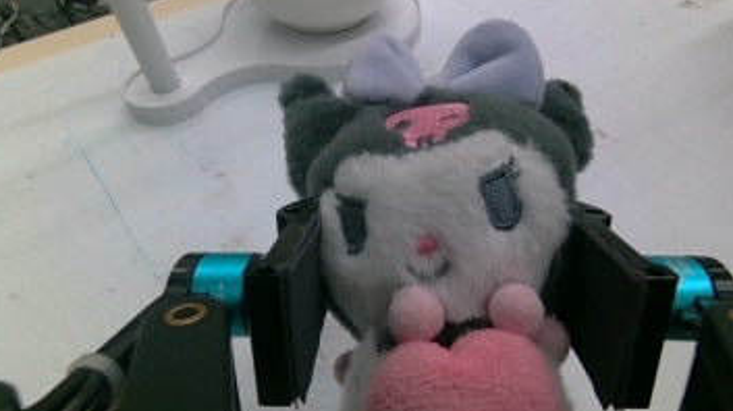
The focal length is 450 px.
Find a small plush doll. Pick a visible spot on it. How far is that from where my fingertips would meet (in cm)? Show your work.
Where the fingertips would meet: pixel (433, 239), depth ≈ 11.4 cm
Small plush doll: pixel (439, 160), depth ≈ 8.4 cm
Forward = object depth - fingertip depth = 8.4 - 11.4 = -3.0 cm
Right of the fingertips ≈ -0.1 cm
Down from the fingertips ≈ -1.7 cm
Distance = sqrt(forward^2 + right^2 + down^2) = sqrt((-3.0)^2 + (-0.1)^2 + (-1.7)^2) = 3.4 cm
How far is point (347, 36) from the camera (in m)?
0.357
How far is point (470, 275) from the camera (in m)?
0.080
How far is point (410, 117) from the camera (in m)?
0.094
